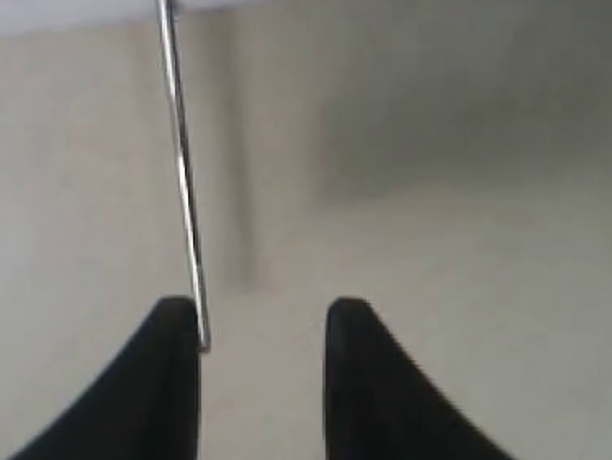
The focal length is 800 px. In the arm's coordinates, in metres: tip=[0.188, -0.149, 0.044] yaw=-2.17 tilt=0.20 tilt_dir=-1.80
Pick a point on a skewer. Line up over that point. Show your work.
Skewer: pixel (171, 79)
Going straight down, the gripper lands at: (221, 231)
Error right in the picture ≈ -0.010 m
Error up in the picture ≈ 0.033 m
Picture right, in the arm's axes = (cos(yaw), sin(yaw)) = (cos(-2.17), sin(-2.17)) = (-0.564, -0.826)
Picture up, in the arm's axes = (-sin(yaw), cos(yaw)) = (0.826, -0.564)
Move = error right · picture right + error up · picture up = -0.010 · (-0.564, -0.826) + 0.033 · (0.826, -0.564) = (0.033, -0.010) m
Target = tip + move = (0.188, -0.149) + (0.033, -0.010) = (0.221, -0.159) m
Distance to move = √(0.033² + (-0.010)²) = 0.034 m
Lined up already (within 0.02 m)? 0.034 ≥ 0.02, so no
